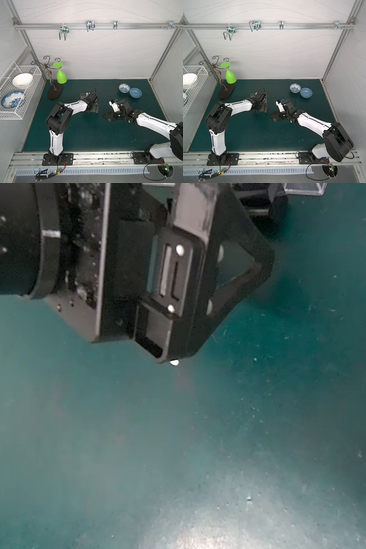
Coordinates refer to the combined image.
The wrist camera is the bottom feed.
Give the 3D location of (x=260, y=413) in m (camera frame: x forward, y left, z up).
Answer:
(0.202, -0.044, -0.025)

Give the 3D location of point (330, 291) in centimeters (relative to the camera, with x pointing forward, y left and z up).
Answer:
(19.5, -8.0, 3.7)

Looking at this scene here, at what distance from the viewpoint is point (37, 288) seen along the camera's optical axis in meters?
0.154

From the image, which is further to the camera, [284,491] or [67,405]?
[67,405]

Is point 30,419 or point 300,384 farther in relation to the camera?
point 30,419

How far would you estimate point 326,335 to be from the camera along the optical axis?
191 millimetres

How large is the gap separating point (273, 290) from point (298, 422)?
0.073m

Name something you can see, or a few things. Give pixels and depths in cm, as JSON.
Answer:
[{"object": "black lipstick", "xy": [263, 200], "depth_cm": 21.2}]

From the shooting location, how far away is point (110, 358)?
0.278m

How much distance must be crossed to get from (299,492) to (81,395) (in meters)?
0.175

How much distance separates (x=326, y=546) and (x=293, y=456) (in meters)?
0.043

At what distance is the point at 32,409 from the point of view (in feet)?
1.033

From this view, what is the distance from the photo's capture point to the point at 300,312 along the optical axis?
0.202 meters

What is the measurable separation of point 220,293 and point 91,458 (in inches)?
6.11

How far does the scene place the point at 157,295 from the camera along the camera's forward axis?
0.511ft

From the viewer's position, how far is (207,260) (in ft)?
0.479

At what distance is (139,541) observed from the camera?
0.228 metres

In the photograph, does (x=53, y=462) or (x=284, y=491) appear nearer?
(x=284, y=491)
